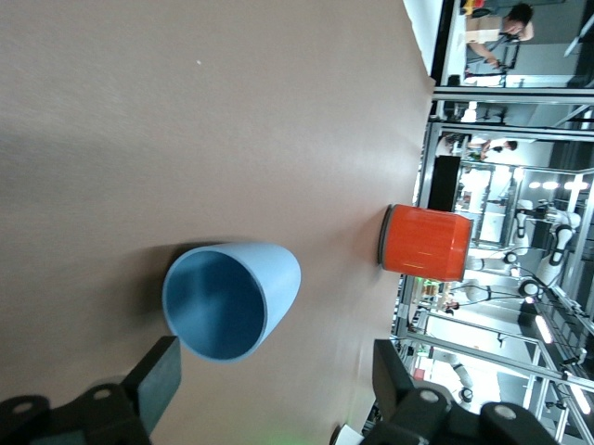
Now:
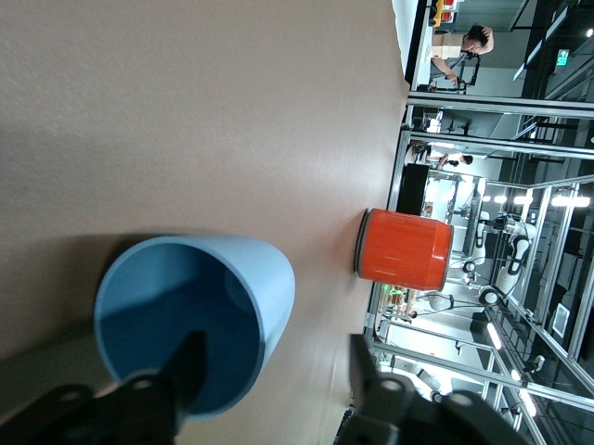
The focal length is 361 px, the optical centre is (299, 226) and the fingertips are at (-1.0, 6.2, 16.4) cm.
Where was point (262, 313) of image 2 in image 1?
[267, 302]
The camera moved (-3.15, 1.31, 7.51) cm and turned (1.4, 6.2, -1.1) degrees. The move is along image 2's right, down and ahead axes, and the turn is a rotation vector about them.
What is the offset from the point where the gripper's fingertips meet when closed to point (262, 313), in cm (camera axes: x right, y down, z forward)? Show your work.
In image 1: (267, 302)
Lens distortion: small
Corrected for the turn = (267, 302) rotated by (-1.4, -6.2, 1.1) degrees = (225, 312)
Disparity in x = 225 - 262 = -37 px
Pixels from centre = 225 - 299 = -74 px
Depth = (focal length * move right - pixels from centre * move ahead) / disparity = (361 * (-3.15) - (-74) * 7.51) / (-37) = (-1137.15 - (-555.74)) / (-37) = -581.41 / (-37) = 15.7 cm
Right of the camera = (x - centre x) * depth / focal length = (262 - 299) * 15.7 / 361 = -1.6 cm
Down from the camera = (y - centre y) * depth / focal length = (313 - 226) * 15.7 / 361 = 3.8 cm
Offset = (right, down, depth) - fingertips = (-1.6, 3.8, 15.7) - (-1.0, 6.2, 16.4) = (-0.6, -2.4, -0.7) cm
Would closing now pinch that exact spot? no
